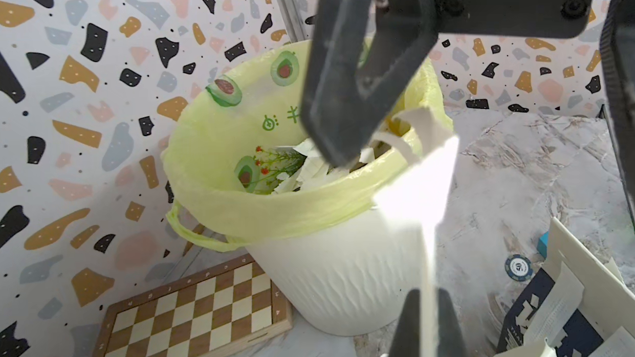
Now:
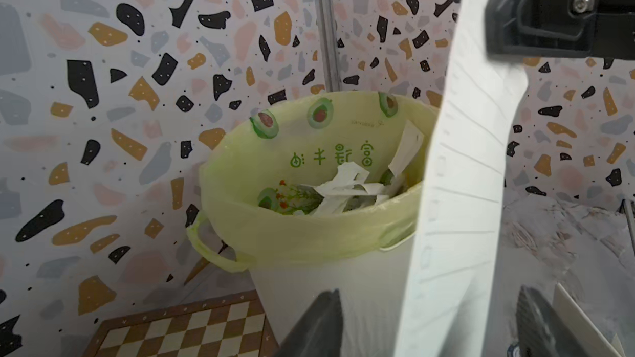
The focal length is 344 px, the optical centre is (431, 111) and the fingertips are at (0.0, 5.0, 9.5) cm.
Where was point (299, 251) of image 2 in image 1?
[290, 226]
